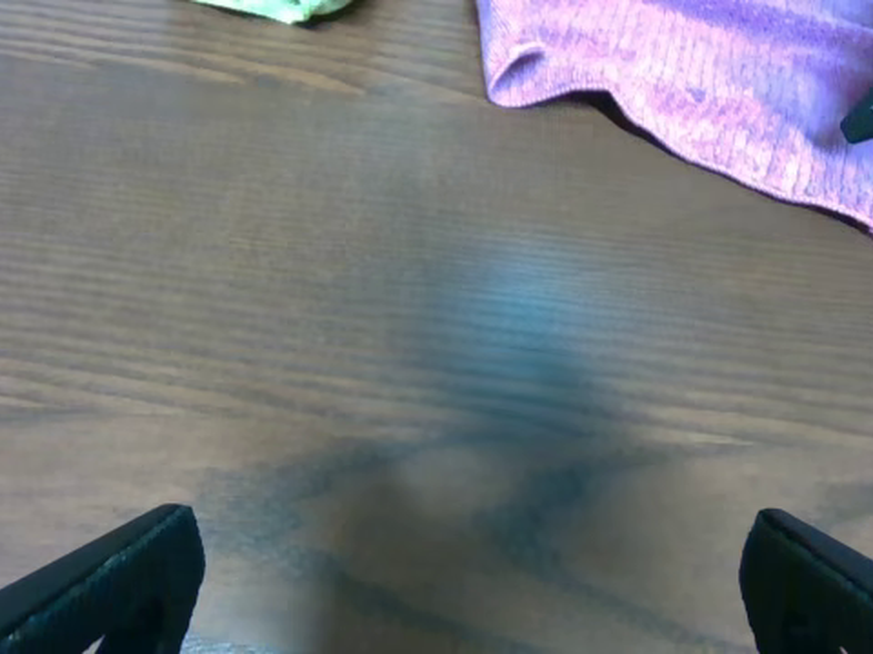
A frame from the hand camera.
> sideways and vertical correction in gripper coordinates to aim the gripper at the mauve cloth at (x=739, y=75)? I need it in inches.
right by 6.1 inches, up by 2.1 inches
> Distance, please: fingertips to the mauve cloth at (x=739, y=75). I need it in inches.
13.2 inches
